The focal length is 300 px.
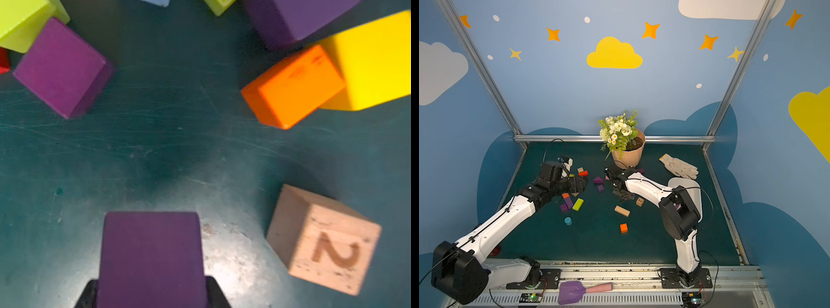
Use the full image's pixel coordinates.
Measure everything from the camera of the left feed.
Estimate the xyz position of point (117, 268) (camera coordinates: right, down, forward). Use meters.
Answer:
(-0.025, 0.029, 0.080)

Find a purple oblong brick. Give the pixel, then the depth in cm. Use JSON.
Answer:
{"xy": [150, 243], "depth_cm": 8.5}

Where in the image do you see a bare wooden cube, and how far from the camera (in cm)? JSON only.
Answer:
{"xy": [324, 241], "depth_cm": 13.8}

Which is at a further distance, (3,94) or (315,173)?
(315,173)

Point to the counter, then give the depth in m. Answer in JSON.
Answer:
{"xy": [132, 156], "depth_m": 0.149}

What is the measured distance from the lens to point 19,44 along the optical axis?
12.0cm

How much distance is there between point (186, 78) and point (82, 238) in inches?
3.77

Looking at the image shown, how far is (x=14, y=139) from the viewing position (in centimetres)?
13.8

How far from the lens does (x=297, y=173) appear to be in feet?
0.54

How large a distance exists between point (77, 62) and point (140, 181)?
6.5 centimetres

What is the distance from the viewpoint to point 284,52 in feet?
0.51

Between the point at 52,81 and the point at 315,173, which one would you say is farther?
the point at 315,173

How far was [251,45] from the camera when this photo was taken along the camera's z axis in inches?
5.96

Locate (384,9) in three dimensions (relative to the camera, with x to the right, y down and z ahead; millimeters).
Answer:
(84, -66, 159)

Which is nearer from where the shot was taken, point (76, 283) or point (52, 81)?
point (52, 81)

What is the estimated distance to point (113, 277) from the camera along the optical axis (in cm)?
7.9

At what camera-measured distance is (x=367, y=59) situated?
13.1 cm

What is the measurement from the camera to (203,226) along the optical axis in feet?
0.53

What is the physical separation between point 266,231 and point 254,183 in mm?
24
